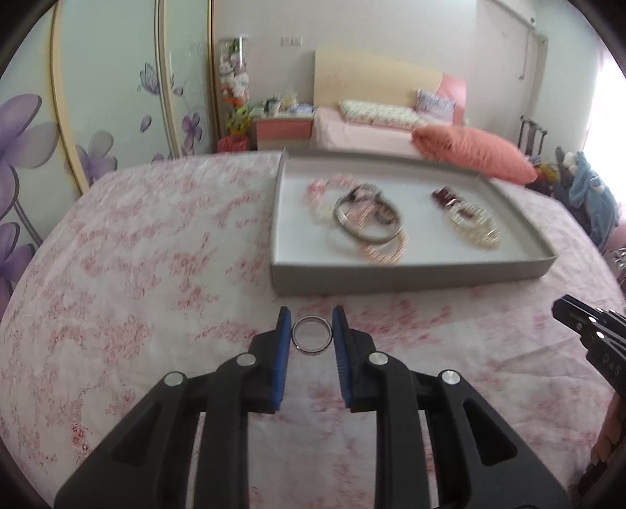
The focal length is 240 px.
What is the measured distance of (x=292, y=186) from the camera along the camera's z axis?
0.286 metres

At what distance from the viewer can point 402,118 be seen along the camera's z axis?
1526 mm

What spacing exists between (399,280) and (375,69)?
219.1 cm

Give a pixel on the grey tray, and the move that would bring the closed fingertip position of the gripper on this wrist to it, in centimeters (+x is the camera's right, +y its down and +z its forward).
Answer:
(410, 275), offset (7.3, -2.0, 3.6)

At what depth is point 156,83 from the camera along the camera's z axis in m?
0.869

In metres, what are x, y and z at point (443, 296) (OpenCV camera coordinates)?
(0.112, 0.035, 0.181)

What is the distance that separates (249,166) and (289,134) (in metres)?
1.627

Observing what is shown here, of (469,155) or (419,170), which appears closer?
(419,170)

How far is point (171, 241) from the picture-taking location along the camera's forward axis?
21.5cm

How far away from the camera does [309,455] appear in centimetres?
10.0

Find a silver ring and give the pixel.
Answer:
(312, 334)

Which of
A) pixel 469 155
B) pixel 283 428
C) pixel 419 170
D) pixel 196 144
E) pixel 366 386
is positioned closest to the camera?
pixel 366 386

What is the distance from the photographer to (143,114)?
0.846m

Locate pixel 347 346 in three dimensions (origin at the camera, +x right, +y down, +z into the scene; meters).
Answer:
(0.013, 0.033, 0.084)

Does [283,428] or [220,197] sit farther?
[220,197]

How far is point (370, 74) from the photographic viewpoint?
1599 mm

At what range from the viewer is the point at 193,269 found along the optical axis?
0.627ft

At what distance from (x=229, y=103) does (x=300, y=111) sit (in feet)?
2.045

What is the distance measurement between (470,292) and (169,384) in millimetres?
228
